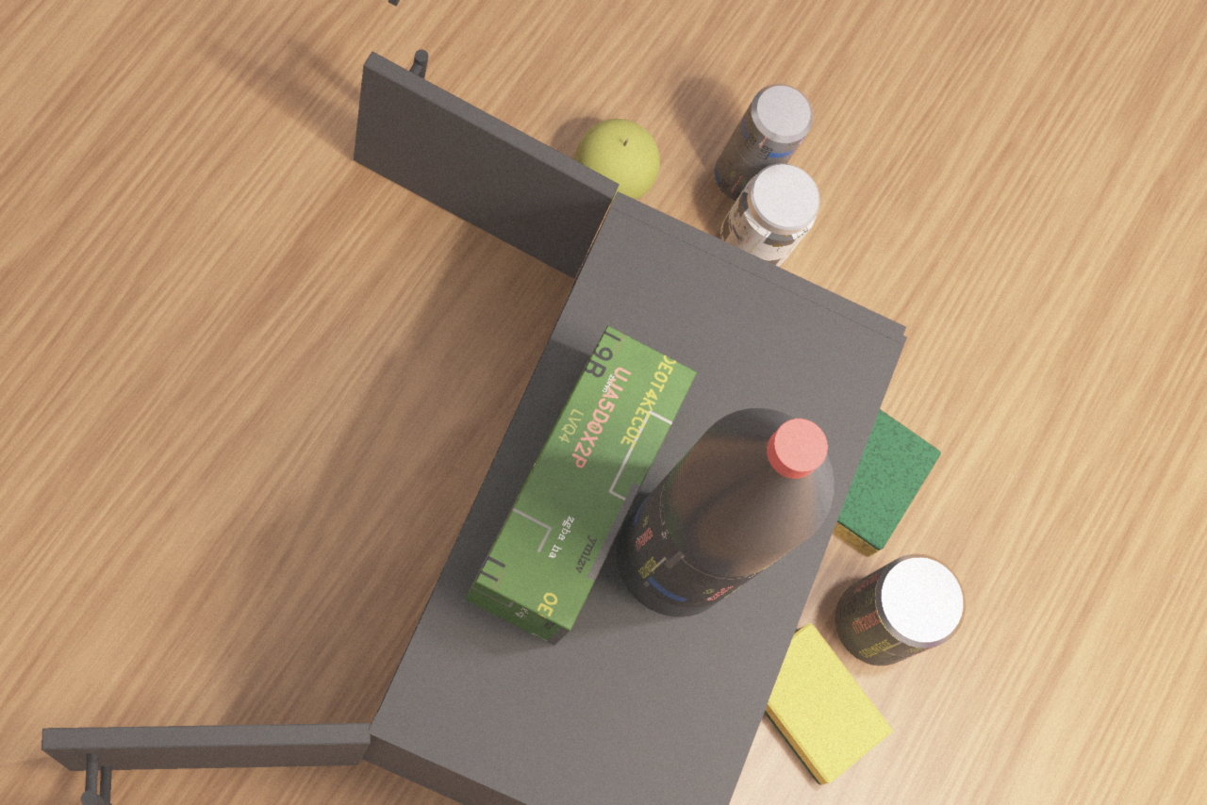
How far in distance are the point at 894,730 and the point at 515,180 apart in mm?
544

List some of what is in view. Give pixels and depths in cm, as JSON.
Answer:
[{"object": "bottle", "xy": [726, 511], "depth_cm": 100.1}]

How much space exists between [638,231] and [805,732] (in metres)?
0.422

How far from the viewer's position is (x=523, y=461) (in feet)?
4.086

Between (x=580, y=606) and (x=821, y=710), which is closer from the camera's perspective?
(x=580, y=606)

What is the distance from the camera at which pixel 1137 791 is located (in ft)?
4.749

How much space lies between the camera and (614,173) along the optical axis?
1454 mm

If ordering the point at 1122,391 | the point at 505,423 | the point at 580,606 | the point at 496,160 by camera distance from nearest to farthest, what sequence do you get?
the point at 580,606, the point at 496,160, the point at 505,423, the point at 1122,391

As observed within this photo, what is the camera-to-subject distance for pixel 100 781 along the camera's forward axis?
126.4cm

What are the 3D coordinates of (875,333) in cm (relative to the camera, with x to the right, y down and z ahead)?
(20.8, -5.3, 132.4)

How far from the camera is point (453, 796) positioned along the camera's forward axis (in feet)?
4.348

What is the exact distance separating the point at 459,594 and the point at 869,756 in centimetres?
40.9

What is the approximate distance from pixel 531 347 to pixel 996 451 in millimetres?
416

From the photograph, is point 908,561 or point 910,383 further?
point 910,383

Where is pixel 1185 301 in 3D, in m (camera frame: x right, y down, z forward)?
(0.534, -0.093, 1.589)

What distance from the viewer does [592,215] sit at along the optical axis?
135.7cm

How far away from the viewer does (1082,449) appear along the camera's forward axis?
5.011 ft

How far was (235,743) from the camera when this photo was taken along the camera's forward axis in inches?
45.45
